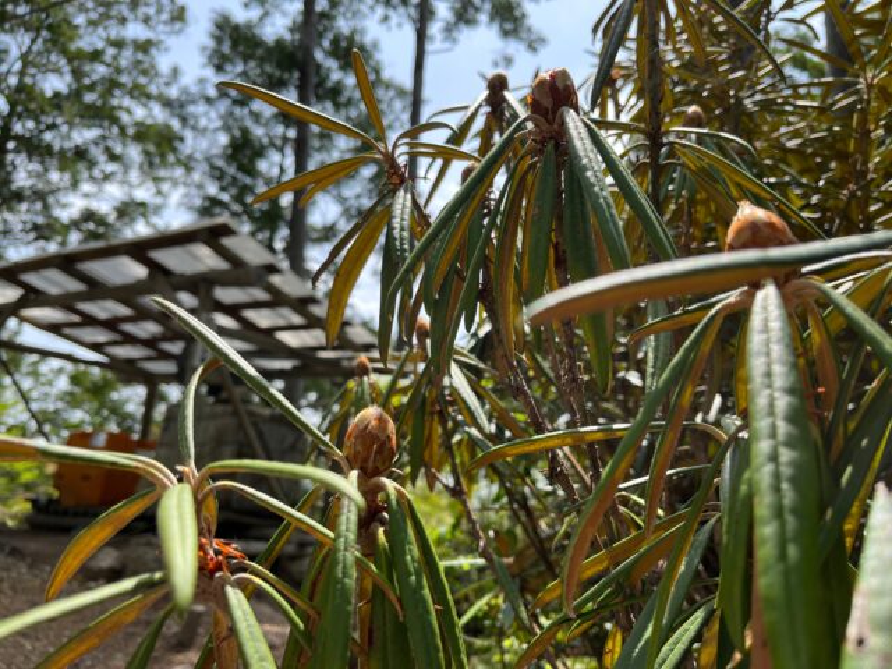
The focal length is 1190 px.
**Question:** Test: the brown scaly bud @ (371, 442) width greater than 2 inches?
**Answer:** No

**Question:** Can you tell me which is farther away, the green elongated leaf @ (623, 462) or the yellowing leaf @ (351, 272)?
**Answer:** yellowing leaf

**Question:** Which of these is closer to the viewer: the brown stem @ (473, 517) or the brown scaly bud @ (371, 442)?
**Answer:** brown scaly bud

